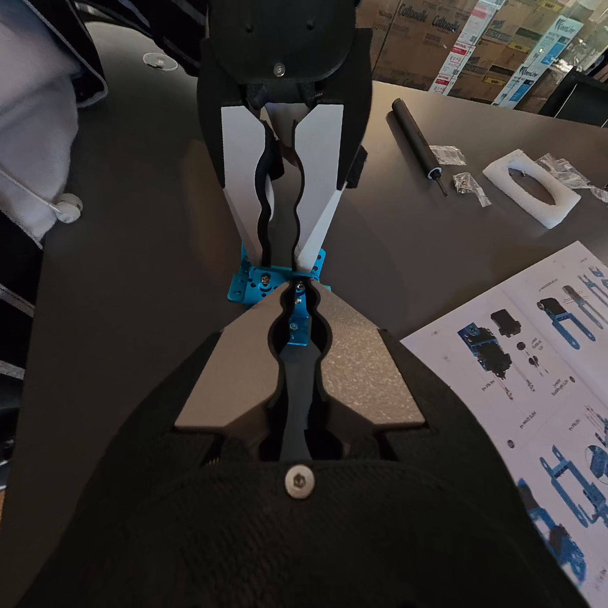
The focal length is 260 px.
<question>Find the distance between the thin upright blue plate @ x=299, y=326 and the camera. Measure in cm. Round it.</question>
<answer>16 cm</answer>
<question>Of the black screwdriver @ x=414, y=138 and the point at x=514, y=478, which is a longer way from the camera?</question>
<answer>The black screwdriver @ x=414, y=138</answer>
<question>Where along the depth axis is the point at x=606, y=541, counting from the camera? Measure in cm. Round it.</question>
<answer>16 cm</answer>
